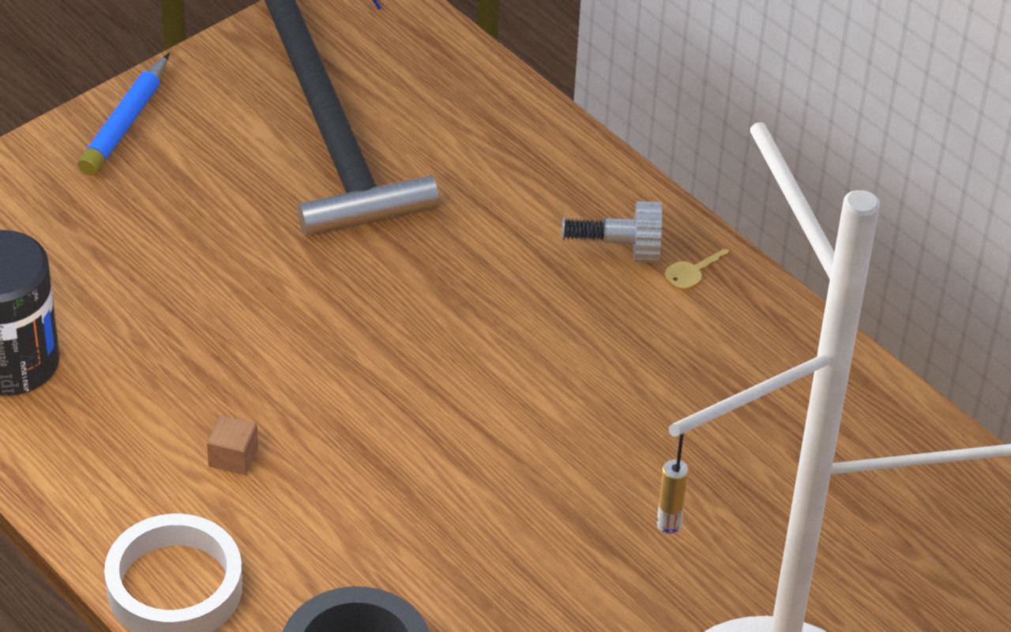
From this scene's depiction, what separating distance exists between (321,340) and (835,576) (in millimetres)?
437

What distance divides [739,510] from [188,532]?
0.402 meters

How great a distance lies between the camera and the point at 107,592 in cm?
201.7

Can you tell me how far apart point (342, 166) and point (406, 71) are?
0.483 feet

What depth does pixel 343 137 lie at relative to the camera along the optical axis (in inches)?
91.30

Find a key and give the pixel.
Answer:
(689, 272)

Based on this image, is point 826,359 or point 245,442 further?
point 245,442

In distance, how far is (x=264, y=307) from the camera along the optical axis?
87.56 inches

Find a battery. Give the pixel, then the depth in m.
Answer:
(672, 497), 1.610 m

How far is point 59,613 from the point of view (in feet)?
10.230

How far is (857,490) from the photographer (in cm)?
211.9

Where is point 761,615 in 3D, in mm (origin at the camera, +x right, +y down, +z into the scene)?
(182, 212, 2038)

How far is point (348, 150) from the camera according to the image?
7.576 ft

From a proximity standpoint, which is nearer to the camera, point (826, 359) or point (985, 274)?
point (826, 359)

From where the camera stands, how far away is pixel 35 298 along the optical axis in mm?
2092

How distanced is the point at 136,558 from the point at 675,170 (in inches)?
37.52

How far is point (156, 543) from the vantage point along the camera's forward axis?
2056 mm

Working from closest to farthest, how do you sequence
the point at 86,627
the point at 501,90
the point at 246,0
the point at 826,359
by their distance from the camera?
1. the point at 826,359
2. the point at 501,90
3. the point at 86,627
4. the point at 246,0

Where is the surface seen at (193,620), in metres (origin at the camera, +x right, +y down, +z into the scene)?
(-0.216, 0.212, 1.992)
